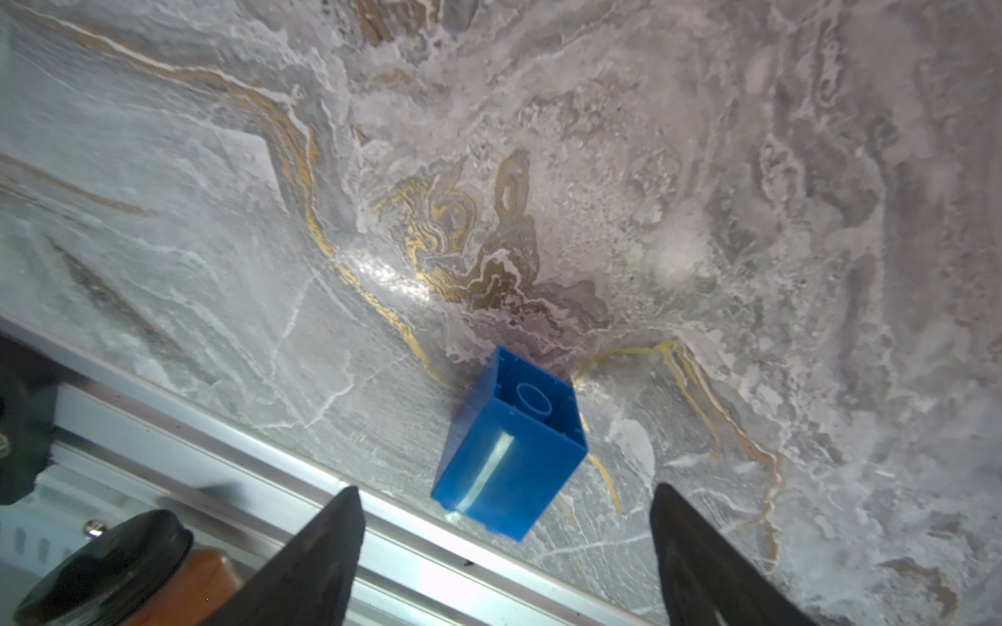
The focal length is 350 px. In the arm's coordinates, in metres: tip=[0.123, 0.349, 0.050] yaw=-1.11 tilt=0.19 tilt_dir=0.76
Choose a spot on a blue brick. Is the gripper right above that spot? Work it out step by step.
Blue brick: at (509, 454)
Where the gripper would land: (504, 487)
Gap right in the picture ≈ 0.002 m
Gap up in the picture ≈ 0.010 m
Picture right, in the arm's axes = (cos(yaw), sin(yaw)) = (cos(-1.11), sin(-1.11)) = (0.445, -0.896)
Picture up, in the arm's axes = (-sin(yaw), cos(yaw)) = (0.896, 0.445)
Move = gap right · picture right + gap up · picture up = 0.002 · (0.445, -0.896) + 0.010 · (0.896, 0.445) = (0.010, 0.003) m
Target = tip + move = (0.123, 0.349) + (0.010, 0.003) = (0.133, 0.352) m
Length of the move = √(0.010² + 0.003²) = 0.010 m
Lined up (within 0.02 m)? 0.010 < 0.02, so yes
